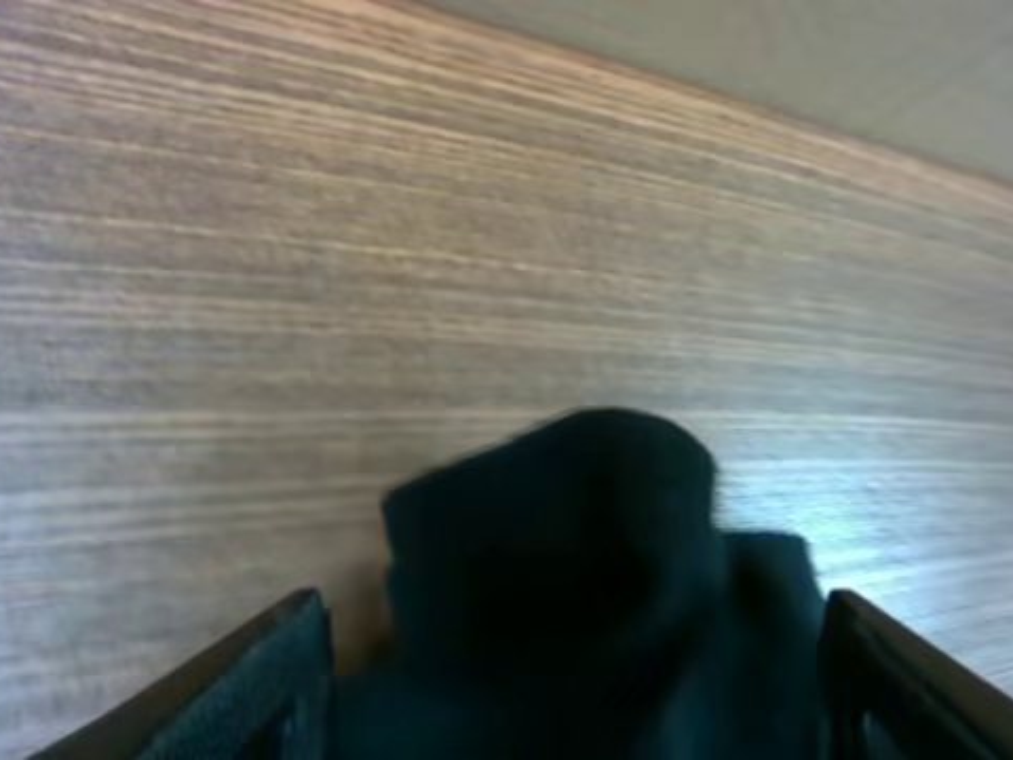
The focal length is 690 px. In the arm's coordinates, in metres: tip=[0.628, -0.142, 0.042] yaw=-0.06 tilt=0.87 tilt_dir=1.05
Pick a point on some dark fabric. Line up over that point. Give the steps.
Dark fabric: at (606, 625)
Spot straight below the gripper: (469, 612)
Offset right in the picture: about 0.029 m
Offset up in the picture: about -0.003 m
Picture right, in the arm's axes = (cos(yaw), sin(yaw)) = (cos(-0.06), sin(-0.06)) = (0.998, -0.060)
Picture up, in the arm's axes = (-sin(yaw), cos(yaw)) = (0.060, 0.998)
Move = offset right * picture right + offset up * picture up = 0.029 * (0.998, -0.060) + (-0.003) * (0.060, 0.998) = (0.029, -0.005) m
New position = tip + move = (0.628, -0.142) + (0.029, -0.005) = (0.657, -0.147) m
Length of the move = sqrt(0.029^2 + (-0.005)^2) = 0.029 m
Already lined up (within 0.02 m)? 0.029 >= 0.02, so no
